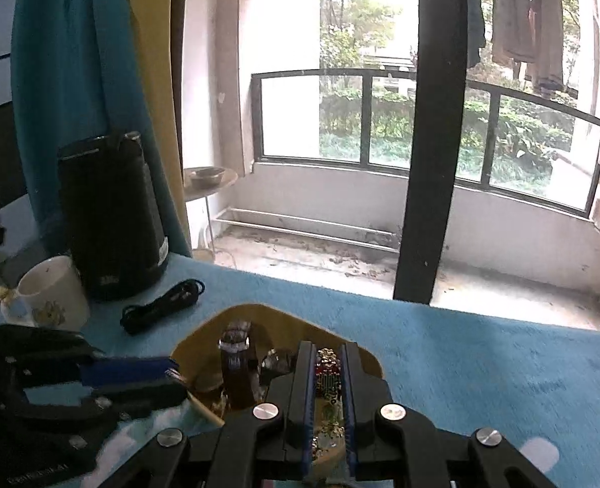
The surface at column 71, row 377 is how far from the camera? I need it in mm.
146 millimetres
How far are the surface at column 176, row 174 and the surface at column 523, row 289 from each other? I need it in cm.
184.9 centimetres
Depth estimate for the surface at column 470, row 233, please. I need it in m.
1.595 metres
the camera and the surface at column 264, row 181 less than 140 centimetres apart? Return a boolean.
false
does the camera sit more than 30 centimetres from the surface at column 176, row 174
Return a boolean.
true
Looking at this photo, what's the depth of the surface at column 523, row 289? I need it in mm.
1470 millimetres
